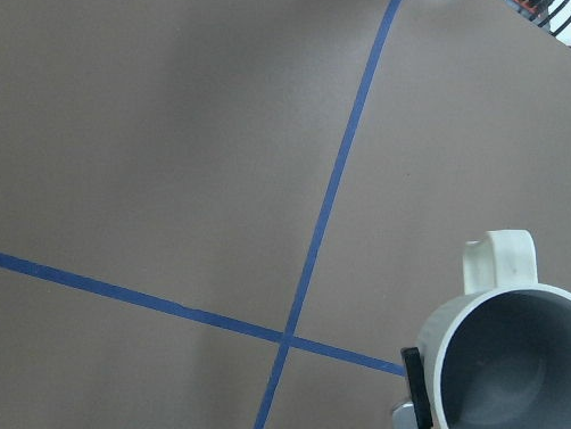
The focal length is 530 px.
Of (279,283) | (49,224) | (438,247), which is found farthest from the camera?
(438,247)

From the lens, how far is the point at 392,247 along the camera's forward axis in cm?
51.2

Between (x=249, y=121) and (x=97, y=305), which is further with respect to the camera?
(x=249, y=121)

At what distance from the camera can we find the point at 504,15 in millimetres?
561

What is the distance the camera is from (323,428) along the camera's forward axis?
48.4 centimetres

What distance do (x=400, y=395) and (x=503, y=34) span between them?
0.391 meters

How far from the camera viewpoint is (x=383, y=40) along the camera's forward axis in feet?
1.662

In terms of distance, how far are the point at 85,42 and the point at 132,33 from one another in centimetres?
3.6

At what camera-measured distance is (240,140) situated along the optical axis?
0.455m

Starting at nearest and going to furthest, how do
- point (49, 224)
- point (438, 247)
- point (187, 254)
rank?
point (49, 224) < point (187, 254) < point (438, 247)

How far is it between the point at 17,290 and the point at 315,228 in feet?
0.803

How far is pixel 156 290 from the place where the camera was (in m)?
0.429

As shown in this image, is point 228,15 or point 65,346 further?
point 228,15

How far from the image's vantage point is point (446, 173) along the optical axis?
0.535 m

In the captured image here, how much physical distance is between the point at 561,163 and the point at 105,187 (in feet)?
1.600

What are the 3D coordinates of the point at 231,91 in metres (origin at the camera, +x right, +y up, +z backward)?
(-0.045, 0.104, -0.452)

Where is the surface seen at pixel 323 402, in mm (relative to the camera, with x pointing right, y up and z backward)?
(35, -174, -484)

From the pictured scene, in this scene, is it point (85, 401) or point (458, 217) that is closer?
point (85, 401)

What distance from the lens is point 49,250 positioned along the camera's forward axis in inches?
15.79

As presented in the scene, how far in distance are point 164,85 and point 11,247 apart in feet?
0.552

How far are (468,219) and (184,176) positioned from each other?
0.968 ft

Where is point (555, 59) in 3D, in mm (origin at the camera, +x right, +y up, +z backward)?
(303, 173, -589)

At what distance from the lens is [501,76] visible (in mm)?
560
